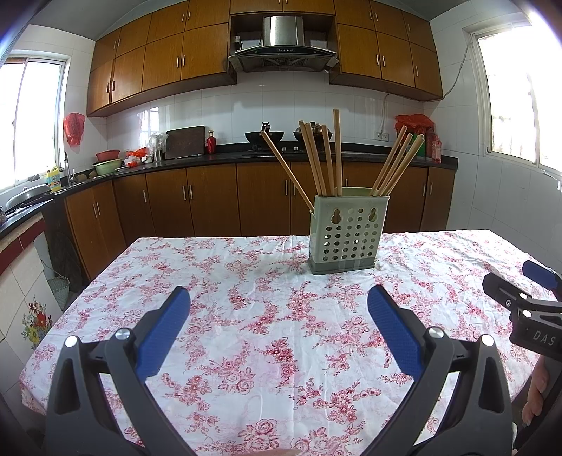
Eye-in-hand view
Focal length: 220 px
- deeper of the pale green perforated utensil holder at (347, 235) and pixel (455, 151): Pixel (455, 151)
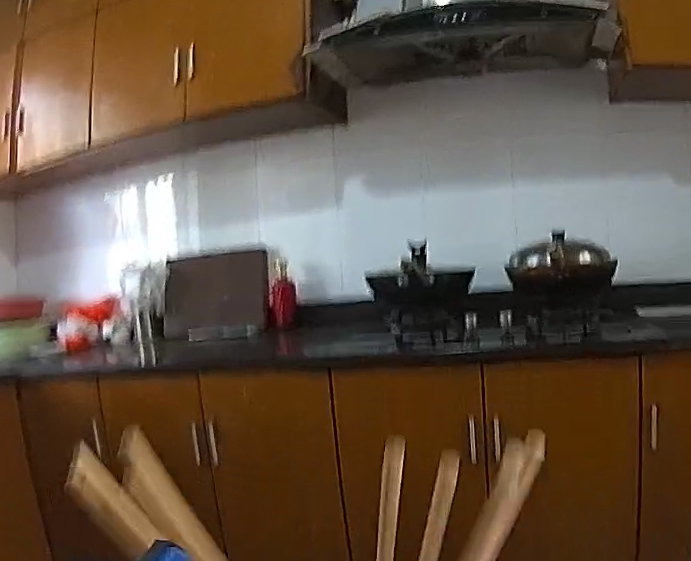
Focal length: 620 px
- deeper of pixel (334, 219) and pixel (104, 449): Pixel (334, 219)
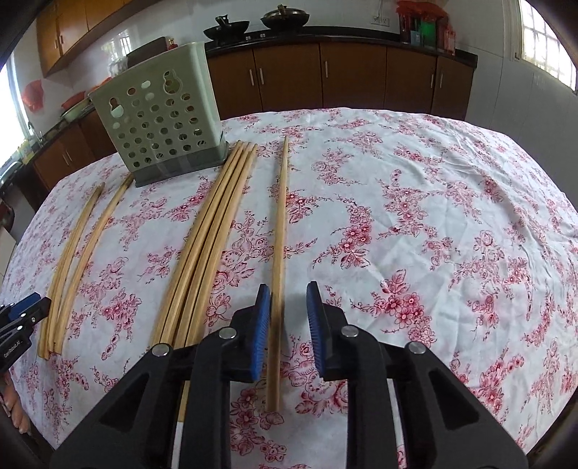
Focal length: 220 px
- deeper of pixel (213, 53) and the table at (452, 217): Pixel (213, 53)
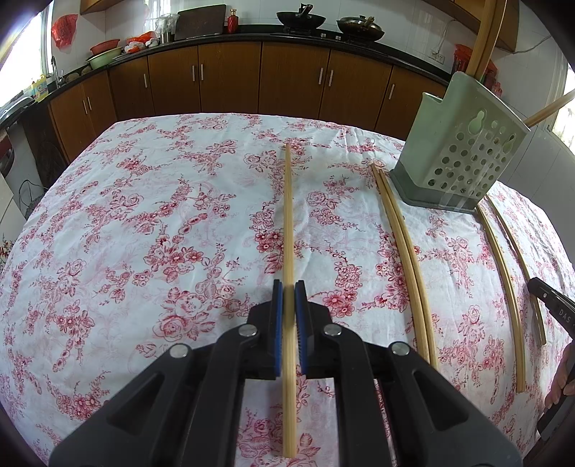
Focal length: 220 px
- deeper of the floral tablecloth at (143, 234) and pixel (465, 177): Pixel (465, 177)
